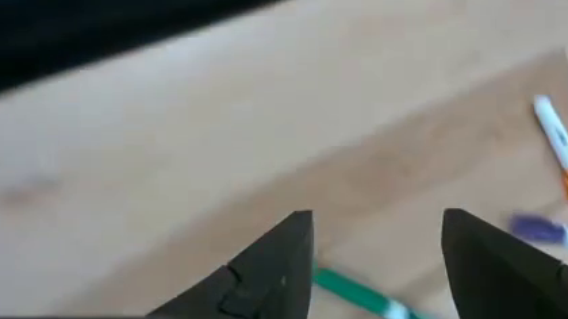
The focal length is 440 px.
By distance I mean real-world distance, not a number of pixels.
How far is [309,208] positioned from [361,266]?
0.149 feet

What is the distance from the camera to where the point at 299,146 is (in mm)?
233

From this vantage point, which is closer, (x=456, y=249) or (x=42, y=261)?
(x=456, y=249)

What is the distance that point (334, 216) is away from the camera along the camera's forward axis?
238 millimetres

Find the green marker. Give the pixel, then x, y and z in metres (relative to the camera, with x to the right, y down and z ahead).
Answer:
[387, 308], at (0.057, 0.083, 0.237)

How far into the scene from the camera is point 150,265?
0.734 feet

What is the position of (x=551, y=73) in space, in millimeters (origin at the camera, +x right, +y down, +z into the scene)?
(169, -55, 257)

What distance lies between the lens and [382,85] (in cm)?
23.9

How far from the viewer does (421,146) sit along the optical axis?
0.245m

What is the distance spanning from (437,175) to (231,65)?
5.12 inches

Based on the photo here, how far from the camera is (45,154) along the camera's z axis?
0.214 m

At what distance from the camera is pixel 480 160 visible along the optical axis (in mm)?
251

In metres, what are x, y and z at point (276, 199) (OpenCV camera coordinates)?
(-0.003, 0.021, 0.232)

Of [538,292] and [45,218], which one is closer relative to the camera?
[538,292]

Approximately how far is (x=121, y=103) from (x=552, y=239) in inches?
10.11

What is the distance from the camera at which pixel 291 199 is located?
0.234m

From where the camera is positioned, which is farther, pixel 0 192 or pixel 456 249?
pixel 0 192
